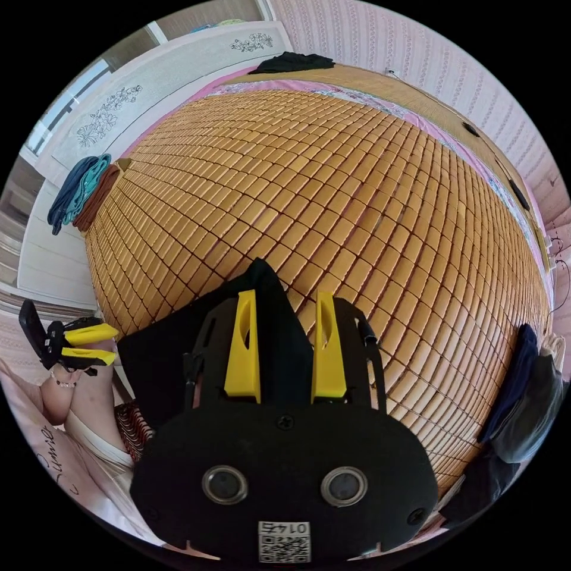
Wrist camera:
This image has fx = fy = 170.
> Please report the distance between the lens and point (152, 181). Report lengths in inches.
~10.4 in
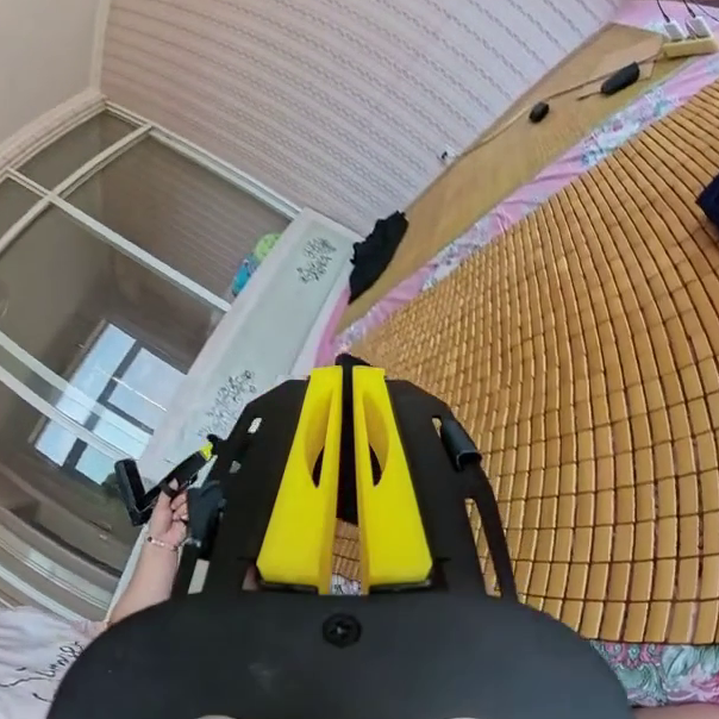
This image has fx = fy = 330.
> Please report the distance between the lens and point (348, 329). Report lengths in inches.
~59.4 in
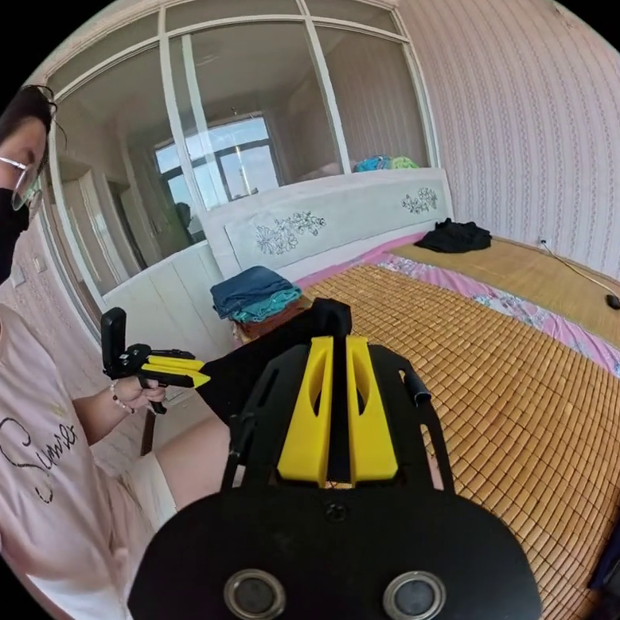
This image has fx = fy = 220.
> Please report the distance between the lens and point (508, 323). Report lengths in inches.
~21.8 in
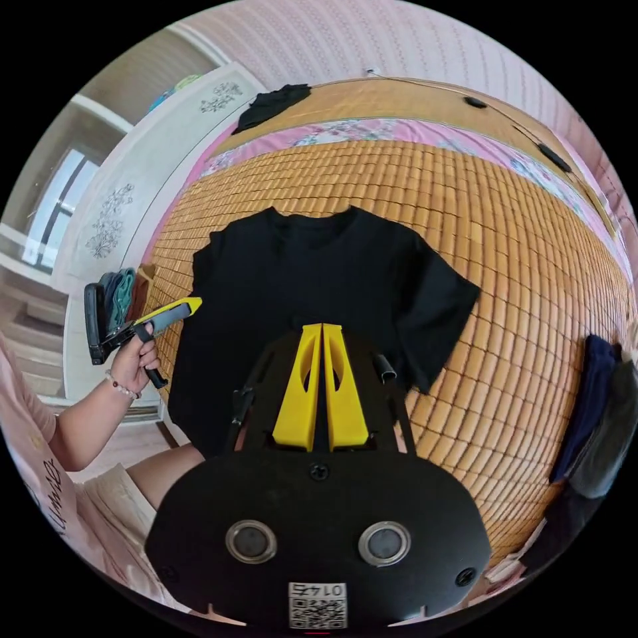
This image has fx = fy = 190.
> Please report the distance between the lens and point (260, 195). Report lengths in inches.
~15.1 in
